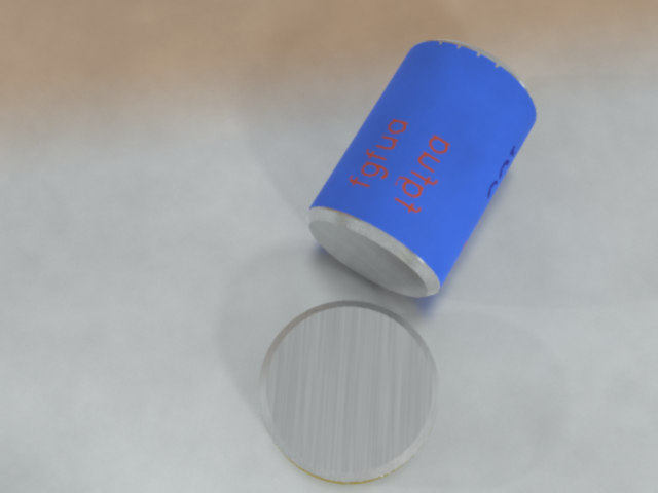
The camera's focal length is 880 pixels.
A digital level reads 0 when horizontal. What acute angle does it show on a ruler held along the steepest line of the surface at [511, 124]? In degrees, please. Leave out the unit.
51
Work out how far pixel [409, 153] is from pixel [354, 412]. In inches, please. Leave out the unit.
5
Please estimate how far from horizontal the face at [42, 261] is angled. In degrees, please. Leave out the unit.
0
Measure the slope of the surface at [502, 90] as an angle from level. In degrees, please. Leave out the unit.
28
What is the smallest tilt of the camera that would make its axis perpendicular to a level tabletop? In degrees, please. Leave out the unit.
17
